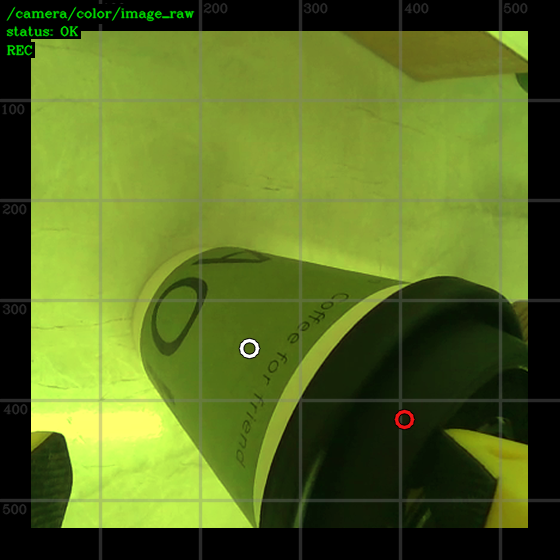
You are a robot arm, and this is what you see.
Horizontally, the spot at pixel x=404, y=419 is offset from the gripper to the right.
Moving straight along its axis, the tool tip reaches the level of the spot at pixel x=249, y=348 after 3 centimeters.
